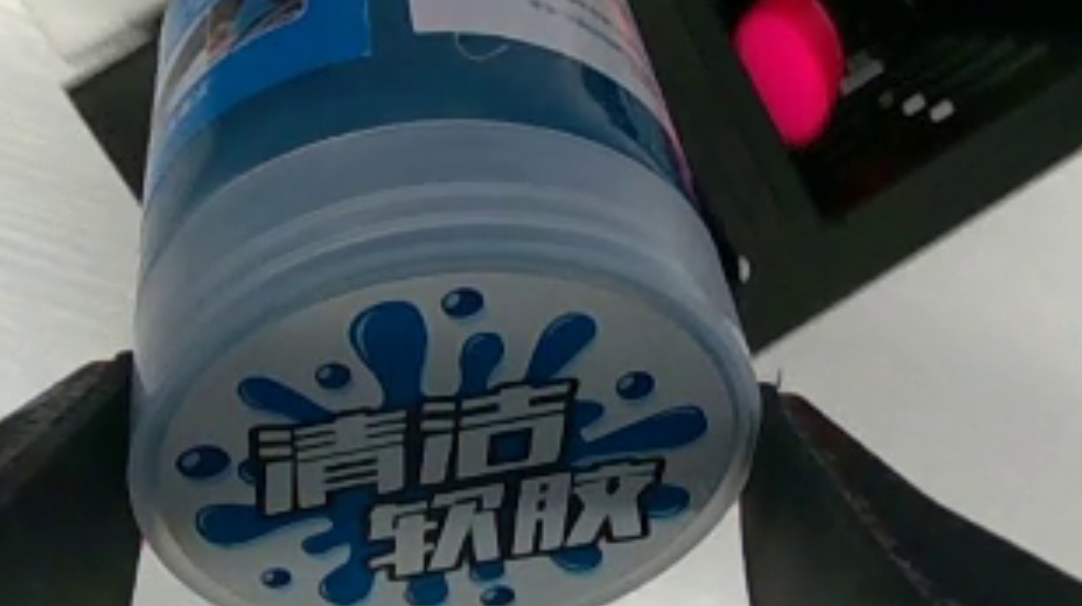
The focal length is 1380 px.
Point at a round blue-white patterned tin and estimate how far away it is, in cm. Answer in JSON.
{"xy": [432, 274], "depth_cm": 11.6}
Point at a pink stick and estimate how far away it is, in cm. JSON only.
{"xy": [789, 61], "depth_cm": 25.6}
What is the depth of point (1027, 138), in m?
0.26
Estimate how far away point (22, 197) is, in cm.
35.6
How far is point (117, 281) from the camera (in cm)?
36.5
